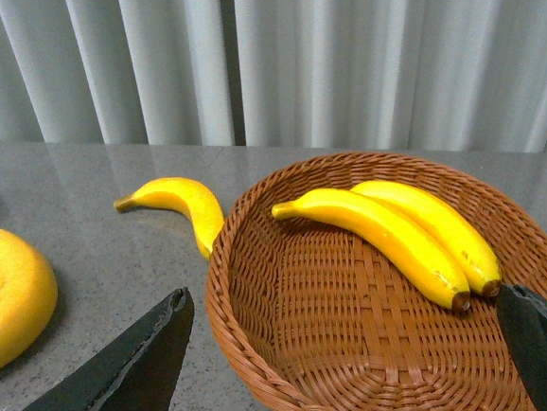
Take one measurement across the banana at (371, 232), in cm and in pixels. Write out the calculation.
Physical span ≈ 16.9 cm
Endpoints: (301, 196), (468, 284)
Span in pixels = sqrt((468 - 301)^2 + (284 - 196)^2) = 189 px
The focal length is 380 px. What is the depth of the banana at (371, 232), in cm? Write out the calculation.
Distance from the camera = focal length * physical span / span in pixels = 380 * 16.9 / 189 = 34.0 cm
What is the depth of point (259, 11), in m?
0.557
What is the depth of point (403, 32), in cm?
55.2
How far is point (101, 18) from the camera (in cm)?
57.6
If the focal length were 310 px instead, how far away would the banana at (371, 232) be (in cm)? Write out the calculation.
Distance from the camera = focal length * physical span / span in pixels = 310 * 16.9 / 189 = 27.7 cm
